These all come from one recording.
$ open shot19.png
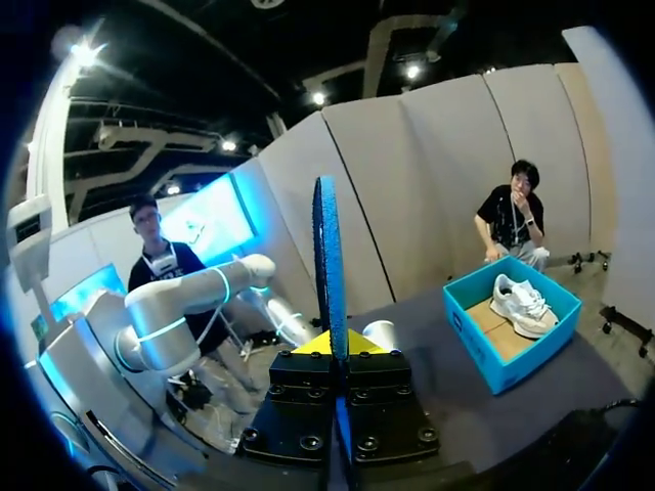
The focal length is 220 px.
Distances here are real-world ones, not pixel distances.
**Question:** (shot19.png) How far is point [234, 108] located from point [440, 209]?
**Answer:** My estimate is 4.40 m.

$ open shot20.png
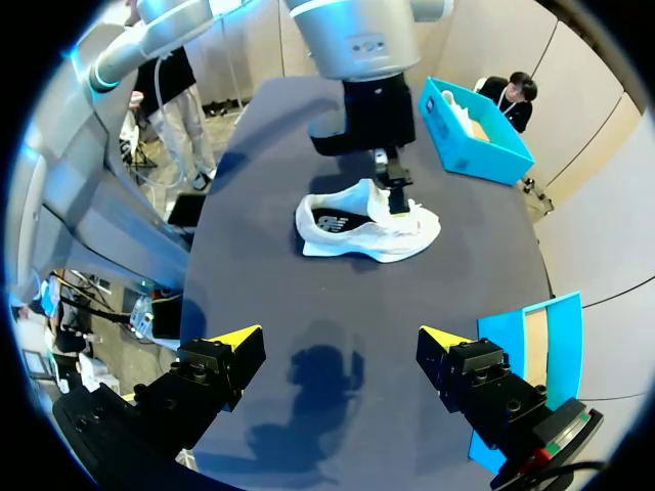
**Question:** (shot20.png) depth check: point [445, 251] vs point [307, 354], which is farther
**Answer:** I think point [445, 251].

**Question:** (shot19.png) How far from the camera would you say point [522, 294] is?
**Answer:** Approximately 0.46 m.

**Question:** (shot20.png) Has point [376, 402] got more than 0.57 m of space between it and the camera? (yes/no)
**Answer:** no

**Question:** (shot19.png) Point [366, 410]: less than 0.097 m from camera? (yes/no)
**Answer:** yes

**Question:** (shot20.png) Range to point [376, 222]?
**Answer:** The depth is 0.34 m.

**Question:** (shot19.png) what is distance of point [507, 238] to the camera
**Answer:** 1.22 m, roughly.

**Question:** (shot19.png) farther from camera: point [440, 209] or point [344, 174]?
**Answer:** Probably point [440, 209].

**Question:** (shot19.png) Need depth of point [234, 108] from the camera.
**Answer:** 3.38 m, roughly.

